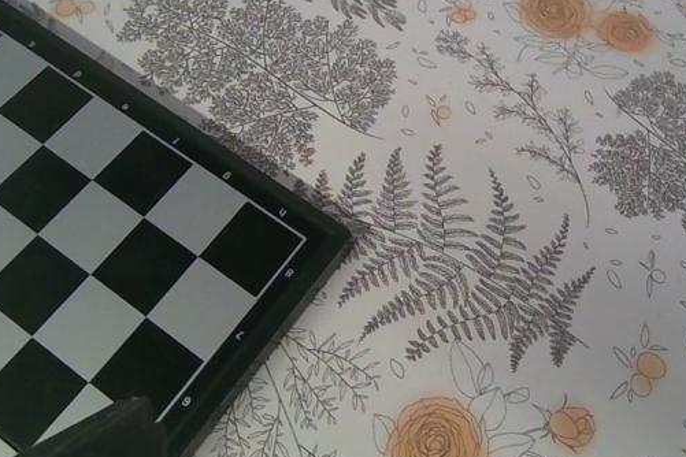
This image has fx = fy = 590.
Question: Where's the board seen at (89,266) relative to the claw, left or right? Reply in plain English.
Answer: Relative to the gripper, the board is on the left.

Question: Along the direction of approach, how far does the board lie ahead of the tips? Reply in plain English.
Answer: Only counting the approach direction, the board is forward of the fingertip plane by 13.8 cm.

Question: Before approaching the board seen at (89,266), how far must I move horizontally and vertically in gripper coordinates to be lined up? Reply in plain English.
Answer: The alignment correction needed for the board seen at (89,266) in the gripper's frame is 15.0 cm left and 5.1 cm down.

